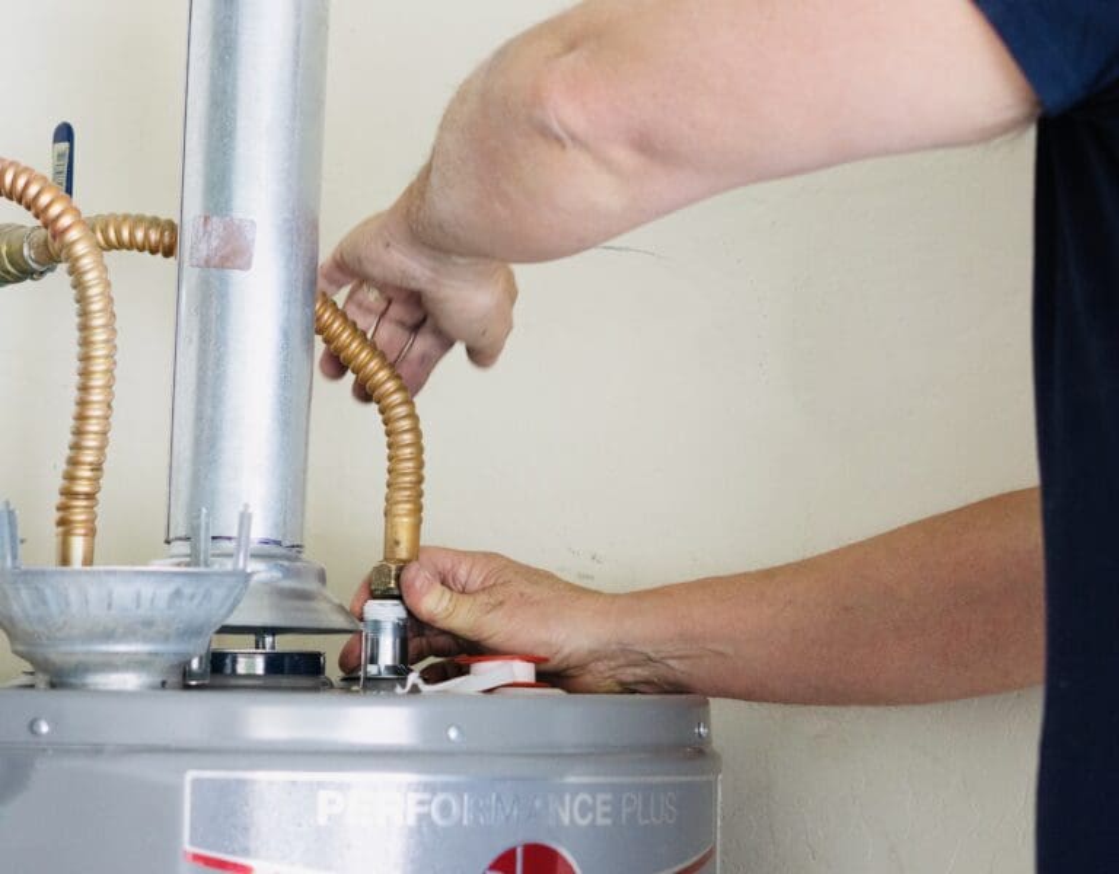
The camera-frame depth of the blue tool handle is 1.83 metres.
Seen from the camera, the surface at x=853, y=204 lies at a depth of 2.01 metres.
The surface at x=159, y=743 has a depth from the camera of 1.49 metres.
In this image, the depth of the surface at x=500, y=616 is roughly 1.81 metres.
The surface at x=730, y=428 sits 2.06 metres from the camera.
